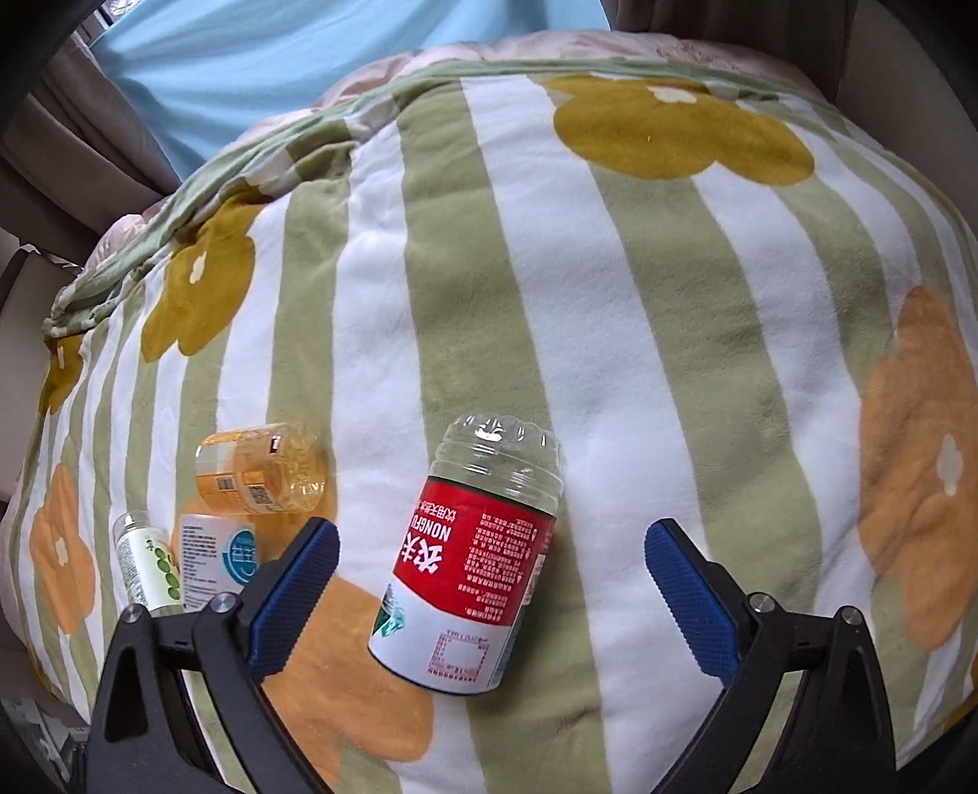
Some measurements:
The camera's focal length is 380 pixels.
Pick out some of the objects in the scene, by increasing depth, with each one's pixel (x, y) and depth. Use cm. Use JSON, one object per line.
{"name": "red labeled plastic bottle", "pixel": [469, 562], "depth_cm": 14.1}
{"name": "white plastic bottle", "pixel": [218, 554], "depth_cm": 18.5}

